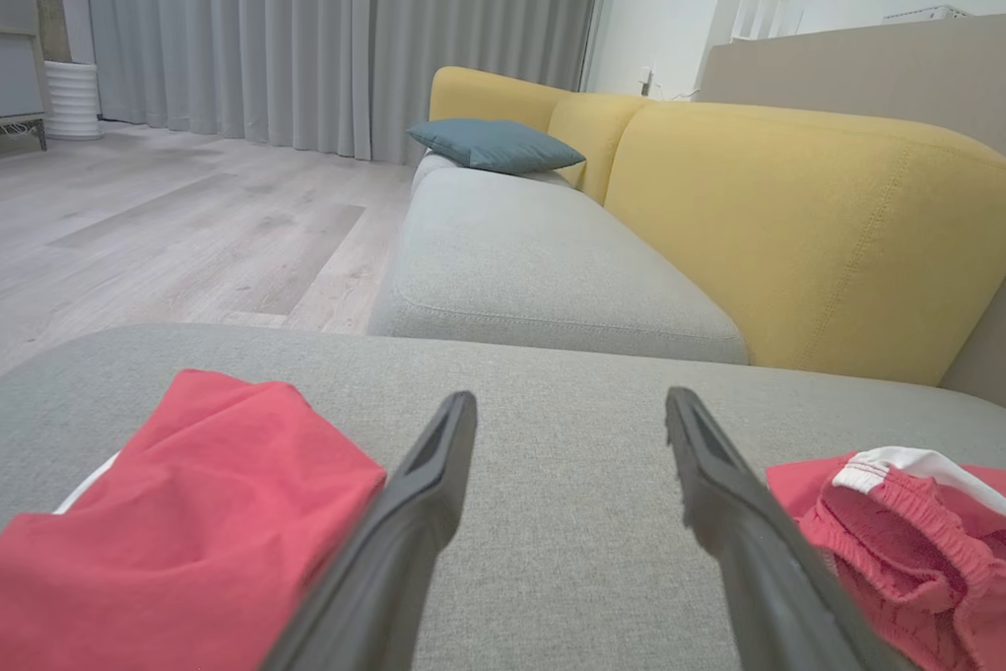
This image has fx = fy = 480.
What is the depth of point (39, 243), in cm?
125.1
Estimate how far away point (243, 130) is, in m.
3.10
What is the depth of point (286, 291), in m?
1.31
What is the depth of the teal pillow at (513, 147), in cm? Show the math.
Physical size ≈ 56.1 cm
Opposite edges: (420, 142), (577, 151)
Apparent size = √((577 − 420)² + (151 − 142)²) = 157 px
Depth = focal length × physical size / apparent size = 480 × 56.1 / 157 = 171.5 cm
